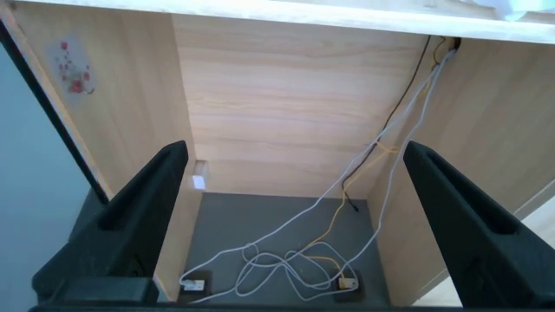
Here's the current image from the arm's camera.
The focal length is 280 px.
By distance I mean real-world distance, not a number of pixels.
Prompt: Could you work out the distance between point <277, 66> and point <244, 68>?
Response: 9.3 centimeters

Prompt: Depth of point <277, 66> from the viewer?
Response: 86.2 centimeters

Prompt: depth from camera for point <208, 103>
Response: 94.8 centimeters

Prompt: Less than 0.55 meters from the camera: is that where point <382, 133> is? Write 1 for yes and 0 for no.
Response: 0

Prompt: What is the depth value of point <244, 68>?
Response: 86.2 centimeters

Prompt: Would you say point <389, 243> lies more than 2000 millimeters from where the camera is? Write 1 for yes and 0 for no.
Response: 0

